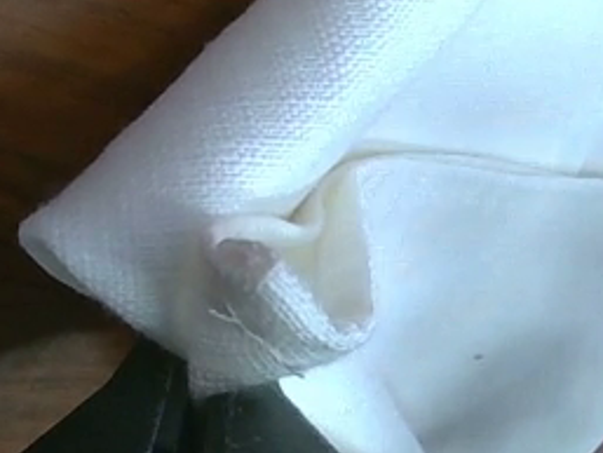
**Question:** If I'm looking through this camera, how far away is the spot at (141, 69)? A rough figure will do. Answer in a sentence.
**Answer:** The camera sees the spot at (141, 69) at a depth of 13 cm.

**Question:** Estimate the distance from the camera to the spot at (425, 353). A rough figure will do. Tell me briefly.
**Answer:** The depth of the spot at (425, 353) is 21 cm.

**Question:** In this picture, how far from the camera is the spot at (156, 43)? A rough figure will do. Answer in a sentence.
**Answer:** The camera sees the spot at (156, 43) at a depth of 13 cm.

**Question:** camera to the spot at (144, 329) distance pls
A rough figure will do. Answer in a sentence.
**Answer:** From the lens, the spot at (144, 329) is about 13 cm away.

**Question:** Of the spot at (193, 174) and the spot at (414, 149), which has the smaller depth? Answer in a sentence.
**Answer:** Of the spot at (193, 174) and the spot at (414, 149), the shallower in depth is the spot at (193, 174).

**Question:** Estimate how far from the lens the spot at (332, 52) is. A rough figure will do. Answer in a sentence.
**Answer:** The spot at (332, 52) appears at a camera distance of 13 cm.

